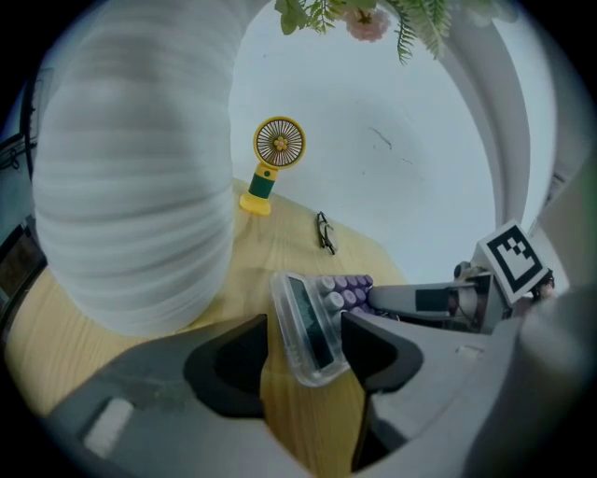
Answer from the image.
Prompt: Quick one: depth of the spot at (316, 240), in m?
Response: Looks like 0.250 metres.

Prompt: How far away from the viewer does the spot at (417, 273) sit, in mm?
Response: About 571 millimetres.

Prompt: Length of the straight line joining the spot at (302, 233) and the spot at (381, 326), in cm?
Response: 19.3 centimetres

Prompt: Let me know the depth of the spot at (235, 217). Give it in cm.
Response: Roughly 18.2 centimetres.

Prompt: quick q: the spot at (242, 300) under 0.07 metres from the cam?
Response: no

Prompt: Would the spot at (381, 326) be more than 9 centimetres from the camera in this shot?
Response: no

